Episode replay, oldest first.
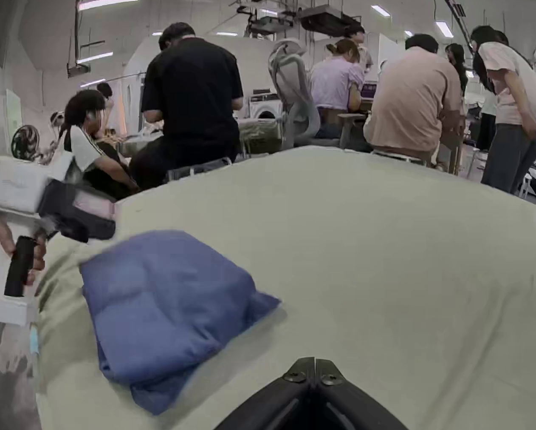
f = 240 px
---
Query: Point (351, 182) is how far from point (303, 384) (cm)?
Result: 60.1 centimeters
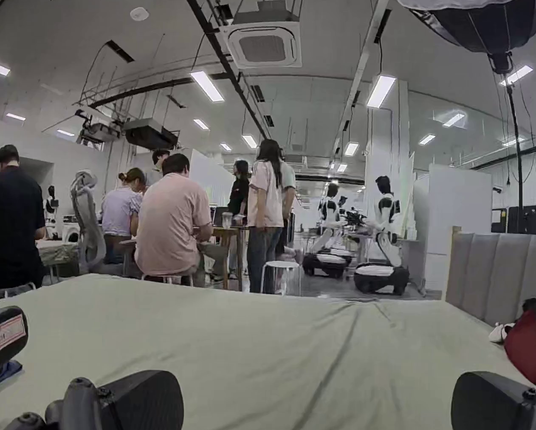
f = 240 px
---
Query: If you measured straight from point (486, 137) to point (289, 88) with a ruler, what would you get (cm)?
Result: 624.4 centimeters
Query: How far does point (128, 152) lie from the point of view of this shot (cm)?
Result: 677.9 centimeters
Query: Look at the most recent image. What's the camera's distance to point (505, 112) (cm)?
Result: 434.4 centimeters
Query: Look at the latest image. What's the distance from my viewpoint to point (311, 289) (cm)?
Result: 294.3 centimeters
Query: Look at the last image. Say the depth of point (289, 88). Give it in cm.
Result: 644.1 centimeters
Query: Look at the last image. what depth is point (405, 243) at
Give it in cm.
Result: 324.4 centimeters
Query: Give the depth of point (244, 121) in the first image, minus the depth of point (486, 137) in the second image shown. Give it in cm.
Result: -326.1 centimeters
